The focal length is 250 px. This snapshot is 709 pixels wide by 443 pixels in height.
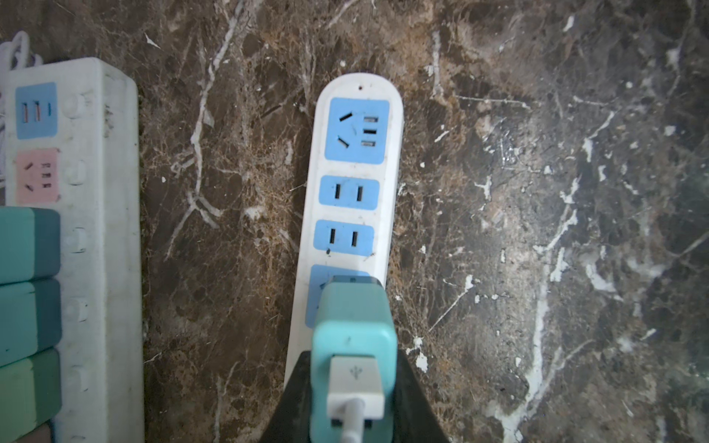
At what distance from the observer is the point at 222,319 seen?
0.585 feet

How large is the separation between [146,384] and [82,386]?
3.7 cm

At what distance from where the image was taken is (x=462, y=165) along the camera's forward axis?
159 mm

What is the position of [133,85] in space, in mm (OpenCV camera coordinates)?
(-164, -95, 186)

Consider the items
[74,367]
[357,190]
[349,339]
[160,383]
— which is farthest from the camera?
[160,383]

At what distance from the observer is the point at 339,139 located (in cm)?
14.0

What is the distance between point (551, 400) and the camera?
0.15m

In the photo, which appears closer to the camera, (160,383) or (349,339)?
(349,339)

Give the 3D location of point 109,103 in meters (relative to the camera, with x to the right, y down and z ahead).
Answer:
(-0.165, -0.075, 0.168)

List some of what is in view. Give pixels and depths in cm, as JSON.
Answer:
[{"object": "white USB connector", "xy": [354, 388], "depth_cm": 6.0}, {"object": "teal plug", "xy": [350, 318], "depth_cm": 7.2}]

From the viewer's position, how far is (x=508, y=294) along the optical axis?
15.3cm

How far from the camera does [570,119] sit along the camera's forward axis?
5.95 inches

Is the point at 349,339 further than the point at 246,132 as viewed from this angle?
No

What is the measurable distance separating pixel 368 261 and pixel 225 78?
164mm

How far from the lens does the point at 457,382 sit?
15.6 cm

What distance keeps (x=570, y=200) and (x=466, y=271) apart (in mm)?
73

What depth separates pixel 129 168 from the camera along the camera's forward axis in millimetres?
181

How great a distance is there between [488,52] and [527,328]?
16.4 centimetres
